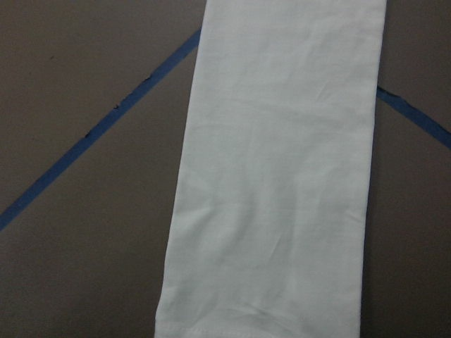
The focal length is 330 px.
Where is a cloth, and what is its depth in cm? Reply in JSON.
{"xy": [265, 253], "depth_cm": 20.0}
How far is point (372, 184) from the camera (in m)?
0.20
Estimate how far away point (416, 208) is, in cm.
19.9
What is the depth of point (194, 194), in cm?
21.4
